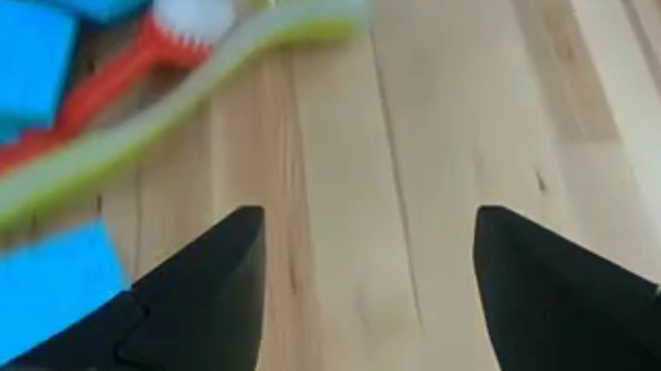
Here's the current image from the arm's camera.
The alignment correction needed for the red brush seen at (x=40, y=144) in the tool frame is 129 mm left and 50 mm down.
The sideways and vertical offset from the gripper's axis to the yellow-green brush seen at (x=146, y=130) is 85 mm left and 48 mm down.
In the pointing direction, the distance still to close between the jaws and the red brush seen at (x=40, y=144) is 168 mm.
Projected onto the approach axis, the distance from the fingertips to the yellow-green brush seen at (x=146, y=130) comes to 181 mm.
